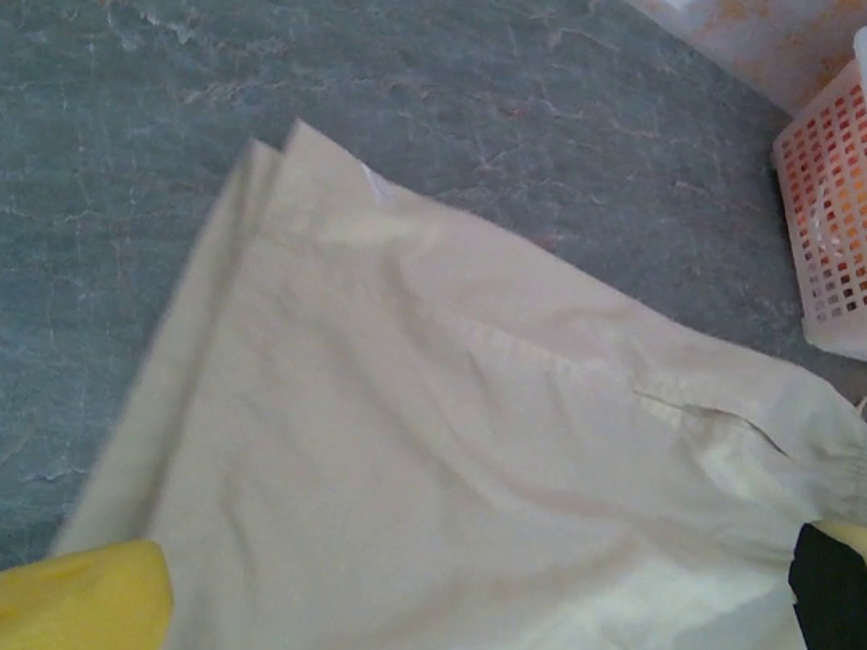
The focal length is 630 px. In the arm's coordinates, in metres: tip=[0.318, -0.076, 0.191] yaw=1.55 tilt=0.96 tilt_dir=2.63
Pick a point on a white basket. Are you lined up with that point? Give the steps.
White basket: pixel (864, 280)
Going straight down, the gripper lands at: (218, 558)
Error right in the image: about 0.395 m
Error up in the image: about 0.181 m
Image right, in the arm's axes = (cos(yaw), sin(yaw)) = (cos(1.55), sin(1.55)) = (0.021, 1.000)
Image up, in the arm's axes = (-sin(yaw), cos(yaw)) = (-1.000, 0.021)
Move = error right * image right + error up * image up = 0.395 * (0.021, 1.000) + 0.181 * (-1.000, 0.021) = (-0.173, 0.399) m
New position = tip + move = (0.318, -0.076) + (-0.173, 0.399) = (0.145, 0.323) m
Distance to move = sqrt((-0.173)^2 + 0.399^2) = 0.435 m
Lined up (within 0.02 m)? 0.435 >= 0.02, so no
